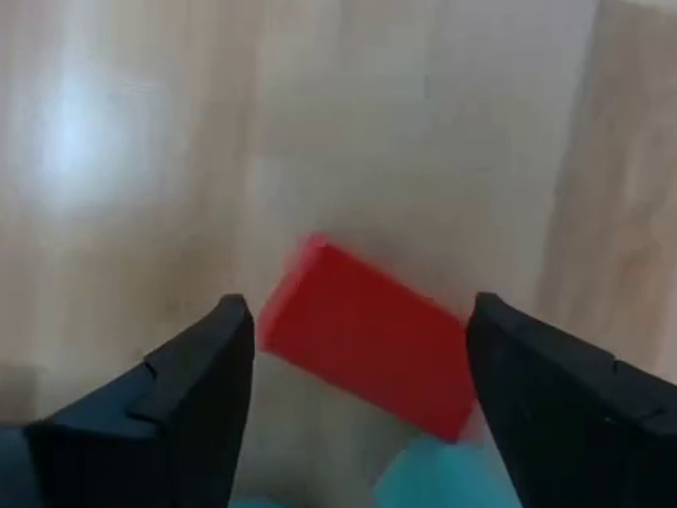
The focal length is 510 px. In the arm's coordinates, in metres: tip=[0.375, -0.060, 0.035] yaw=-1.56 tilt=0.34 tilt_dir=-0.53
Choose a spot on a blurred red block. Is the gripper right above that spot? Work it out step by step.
Blurred red block: at (372, 337)
Spot straight below the gripper: (344, 310)
Gap right in the image ≈ 0.007 m
Gap up in the image ≈ -0.007 m
Image right, in the arm's axes = (cos(yaw), sin(yaw)) = (cos(-1.56), sin(-1.56)) = (0.011, -1.000)
Image up, in the arm's axes = (-sin(yaw), cos(yaw)) = (1.000, 0.011)
Move = gap right * image right + gap up * image up = 0.007 * (0.011, -1.000) + (-0.007) * (1.000, 0.011) = (-0.007, -0.007) m
Goal = tip + move = (0.375, -0.060) + (-0.007, -0.007) = (0.368, -0.067) m
Length of the move = sqrt((-0.007)^2 + (-0.007)^2) = 0.010 m
Lined up (within 0.02 m)? 0.010 < 0.02, so yes
